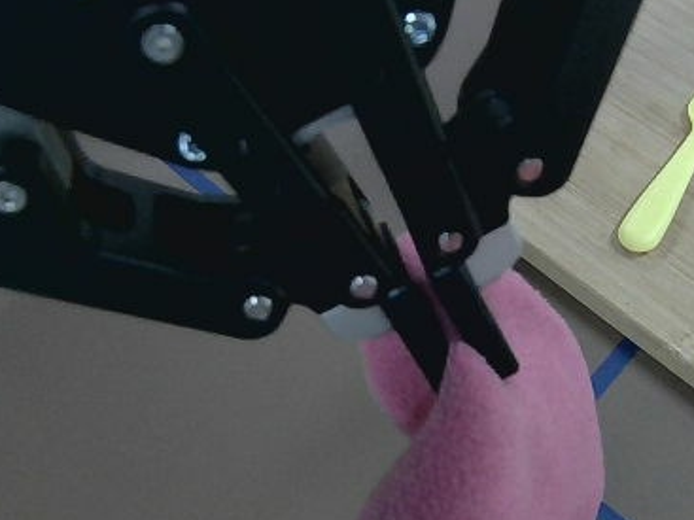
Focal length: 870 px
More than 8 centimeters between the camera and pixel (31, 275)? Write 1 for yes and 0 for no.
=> 1
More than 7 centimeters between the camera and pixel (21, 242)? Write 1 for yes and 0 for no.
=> 1
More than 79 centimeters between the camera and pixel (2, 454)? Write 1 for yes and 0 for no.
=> 0
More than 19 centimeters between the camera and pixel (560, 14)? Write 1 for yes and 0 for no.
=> 0
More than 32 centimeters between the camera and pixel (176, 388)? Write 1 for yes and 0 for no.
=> 1
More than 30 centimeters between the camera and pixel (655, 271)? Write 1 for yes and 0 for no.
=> 1
